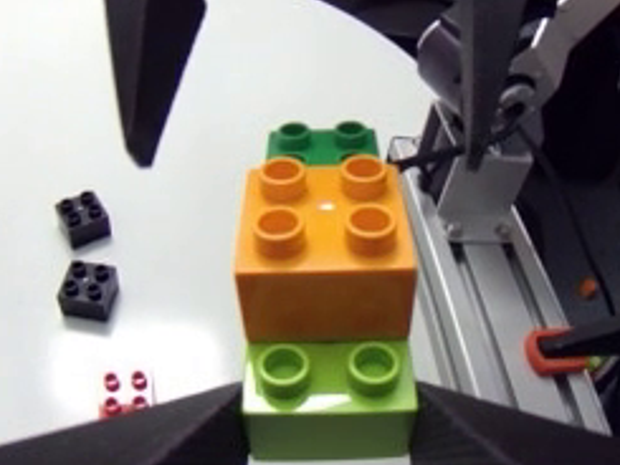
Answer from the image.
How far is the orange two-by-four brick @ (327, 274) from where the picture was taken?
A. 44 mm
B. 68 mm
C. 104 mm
C. 104 mm
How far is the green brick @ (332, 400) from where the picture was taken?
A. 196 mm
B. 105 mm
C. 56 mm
B. 105 mm
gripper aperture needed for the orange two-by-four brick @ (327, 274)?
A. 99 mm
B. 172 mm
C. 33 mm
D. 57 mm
C. 33 mm
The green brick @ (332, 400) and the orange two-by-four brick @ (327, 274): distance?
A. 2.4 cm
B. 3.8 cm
A. 2.4 cm
